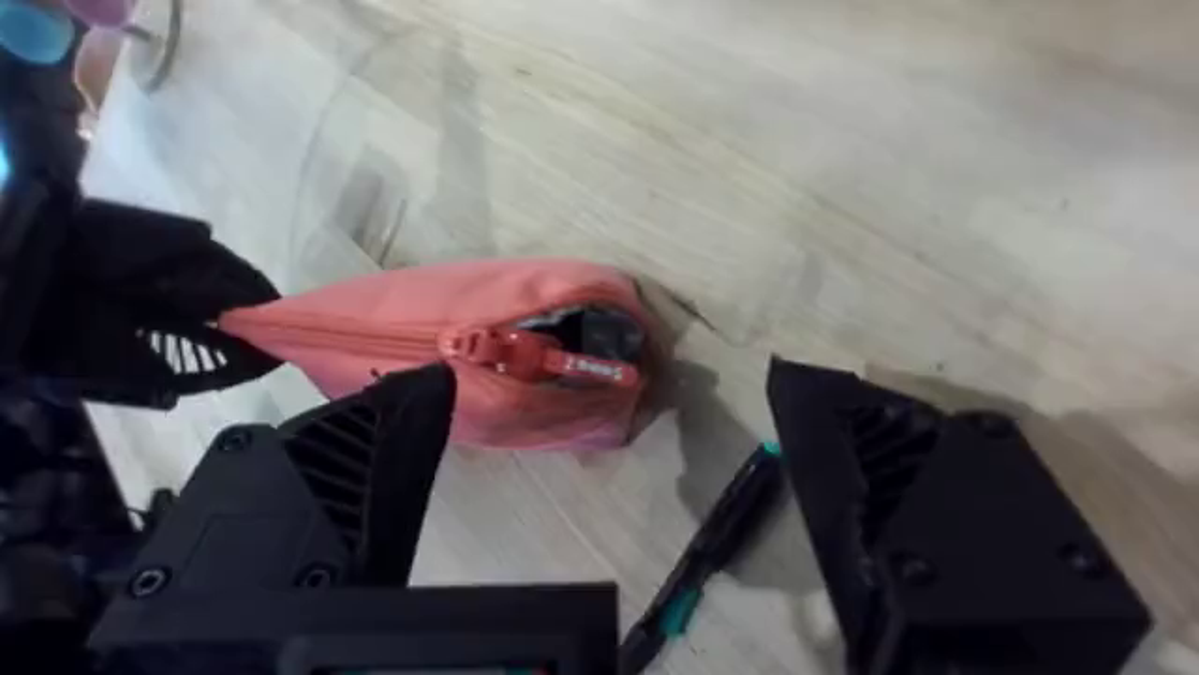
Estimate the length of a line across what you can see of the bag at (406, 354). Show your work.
True span ≈ 17.9 cm
Edges: (270, 354), (652, 354)
Span in pixels = 652 - 270 = 382 px
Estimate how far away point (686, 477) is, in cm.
28.7
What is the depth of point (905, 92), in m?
0.25
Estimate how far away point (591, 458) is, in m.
0.32
